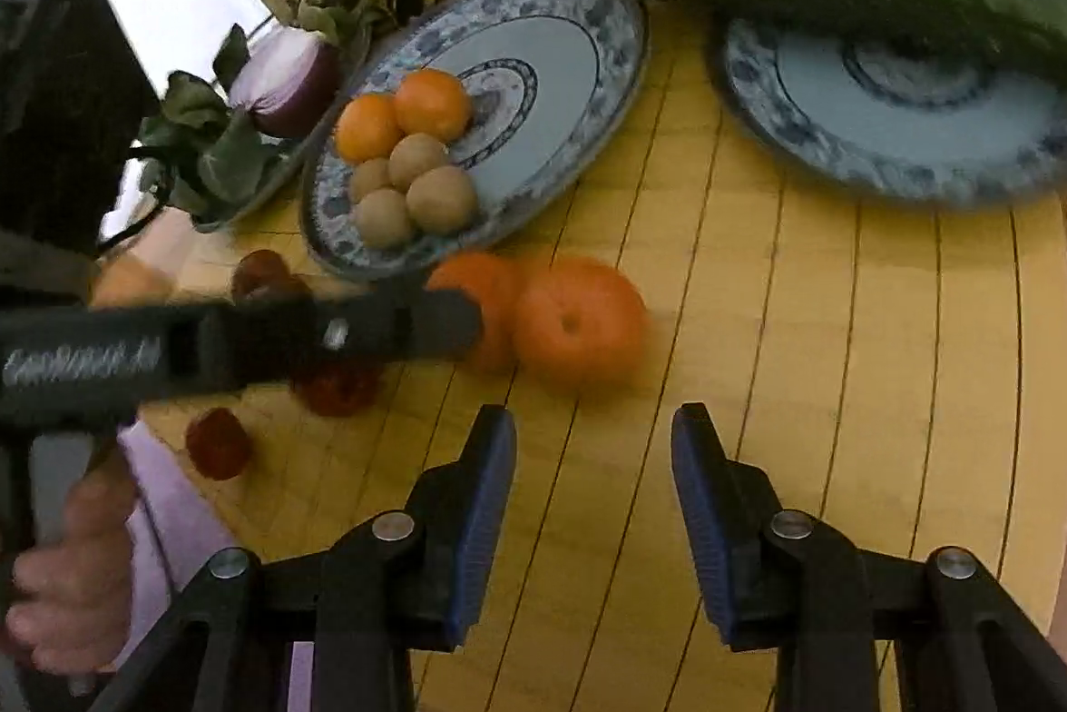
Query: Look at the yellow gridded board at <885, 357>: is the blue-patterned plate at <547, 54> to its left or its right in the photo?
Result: left
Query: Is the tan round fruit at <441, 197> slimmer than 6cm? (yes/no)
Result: yes
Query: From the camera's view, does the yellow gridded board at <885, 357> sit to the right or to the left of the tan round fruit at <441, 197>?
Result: right
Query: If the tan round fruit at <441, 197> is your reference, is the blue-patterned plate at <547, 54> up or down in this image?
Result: up
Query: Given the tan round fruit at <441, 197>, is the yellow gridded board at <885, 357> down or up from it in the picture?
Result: down
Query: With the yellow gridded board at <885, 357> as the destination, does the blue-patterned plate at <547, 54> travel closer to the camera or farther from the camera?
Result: closer
